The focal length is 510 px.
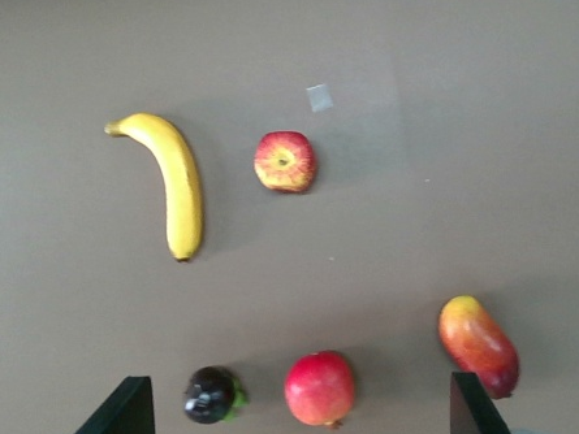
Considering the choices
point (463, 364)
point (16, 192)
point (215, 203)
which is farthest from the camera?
point (16, 192)

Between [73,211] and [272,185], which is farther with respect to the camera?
[73,211]

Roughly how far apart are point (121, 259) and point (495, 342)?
454 millimetres

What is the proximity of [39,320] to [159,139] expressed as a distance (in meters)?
0.286

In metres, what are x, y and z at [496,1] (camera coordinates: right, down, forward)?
(0.239, -0.250, 0.552)

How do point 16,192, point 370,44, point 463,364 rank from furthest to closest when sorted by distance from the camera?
point 16,192 > point 370,44 > point 463,364

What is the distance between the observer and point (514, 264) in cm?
56.8

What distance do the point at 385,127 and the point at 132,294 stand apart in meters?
0.374

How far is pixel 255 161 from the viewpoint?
1.822 feet

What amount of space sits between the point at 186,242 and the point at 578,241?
1.494 feet

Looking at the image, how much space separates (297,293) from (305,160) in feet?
0.556

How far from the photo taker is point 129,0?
626 millimetres

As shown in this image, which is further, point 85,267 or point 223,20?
point 85,267

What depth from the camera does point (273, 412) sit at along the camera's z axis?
0.632m

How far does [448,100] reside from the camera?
0.569 metres

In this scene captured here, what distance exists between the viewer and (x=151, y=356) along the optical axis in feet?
2.144

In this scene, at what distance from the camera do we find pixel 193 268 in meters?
0.637

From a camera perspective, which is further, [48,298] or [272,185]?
[48,298]

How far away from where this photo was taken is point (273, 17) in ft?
1.960

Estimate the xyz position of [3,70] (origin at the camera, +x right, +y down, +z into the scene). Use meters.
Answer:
(-0.359, -0.185, 0.659)

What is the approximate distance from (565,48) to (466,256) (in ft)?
0.873

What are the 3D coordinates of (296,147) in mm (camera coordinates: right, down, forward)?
(8, -75, 544)

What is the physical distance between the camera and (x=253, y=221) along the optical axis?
2.034ft
